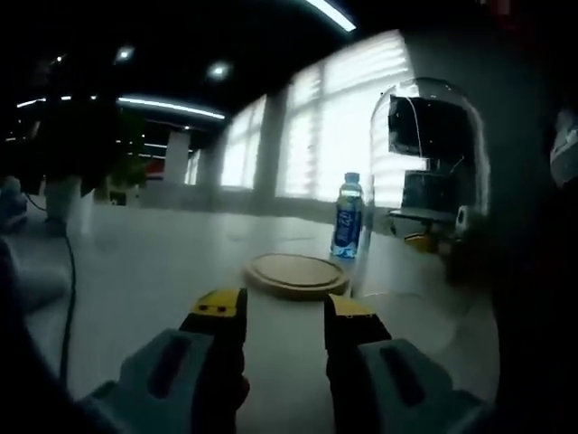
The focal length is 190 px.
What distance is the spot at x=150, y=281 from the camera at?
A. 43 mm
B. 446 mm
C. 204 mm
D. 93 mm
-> C. 204 mm
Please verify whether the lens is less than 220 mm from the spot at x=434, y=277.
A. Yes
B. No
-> B. No
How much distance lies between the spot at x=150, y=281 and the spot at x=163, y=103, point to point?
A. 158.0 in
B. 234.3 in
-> A. 158.0 in
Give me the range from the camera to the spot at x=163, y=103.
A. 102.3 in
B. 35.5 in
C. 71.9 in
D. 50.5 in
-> A. 102.3 in
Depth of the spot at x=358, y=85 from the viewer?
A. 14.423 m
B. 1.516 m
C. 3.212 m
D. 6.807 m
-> B. 1.516 m
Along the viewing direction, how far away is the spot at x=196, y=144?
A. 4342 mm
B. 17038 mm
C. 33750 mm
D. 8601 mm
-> A. 4342 mm
